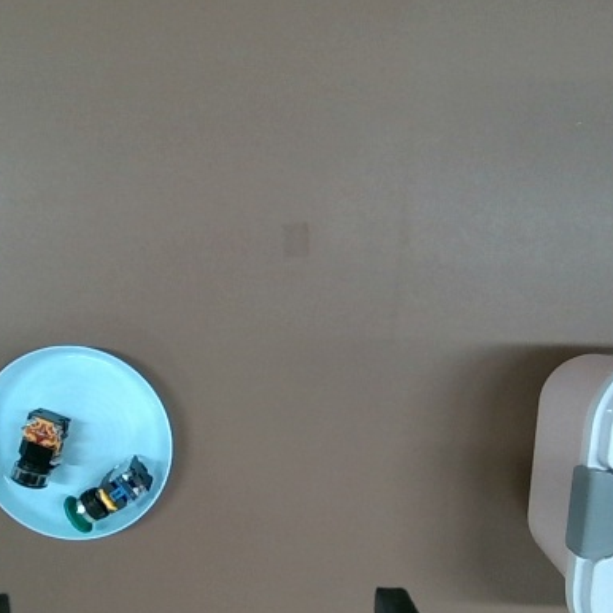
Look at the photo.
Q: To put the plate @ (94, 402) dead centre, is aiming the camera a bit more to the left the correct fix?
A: yes
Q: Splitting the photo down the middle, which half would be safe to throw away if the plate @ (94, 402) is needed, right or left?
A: right
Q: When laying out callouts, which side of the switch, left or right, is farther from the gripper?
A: left
